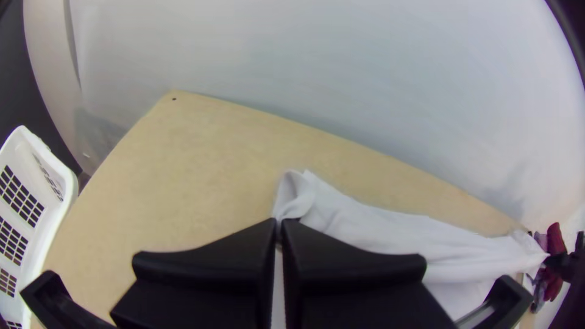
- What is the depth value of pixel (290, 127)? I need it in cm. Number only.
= 30.7
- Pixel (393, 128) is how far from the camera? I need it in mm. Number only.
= 303
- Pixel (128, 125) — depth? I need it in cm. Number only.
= 42.1
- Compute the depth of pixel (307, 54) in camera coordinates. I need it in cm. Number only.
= 25.1
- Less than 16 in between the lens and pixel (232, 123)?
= yes
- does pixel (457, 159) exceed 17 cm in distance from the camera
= yes
